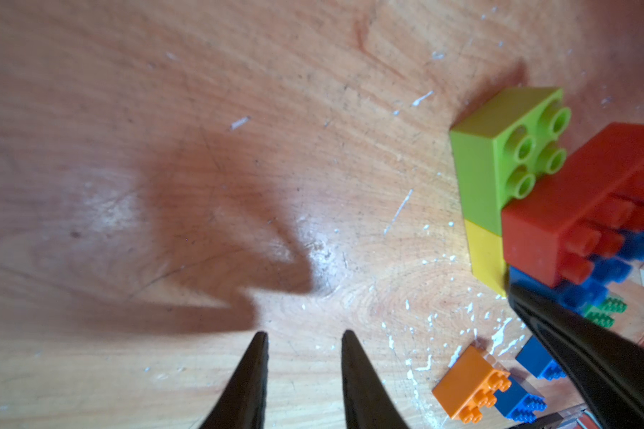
Report the distance the orange brick located at [463, 392] lies ahead of the fingertips along the gripper's heading.
A: 13 cm B: 25 cm C: 4 cm D: 7 cm
=> C: 4 cm
Find the gripper displacement, left-right and up-down in the camera view, that aligns it with the yellow brick located at [485, 243].
A: left 9 cm, then up 2 cm B: right 9 cm, then up 2 cm
=> B: right 9 cm, then up 2 cm
which direction should the robot hand go, and how much, to face the orange brick located at [463, 392] straight on
A: right 12 cm, then down 10 cm B: left 12 cm, then down 10 cm C: left 12 cm, then up 10 cm D: right 12 cm, then up 10 cm
=> A: right 12 cm, then down 10 cm
how much further does the gripper need to advance to be level with the yellow brick located at [485, 243]
A: 4 cm B: 2 cm
=> A: 4 cm
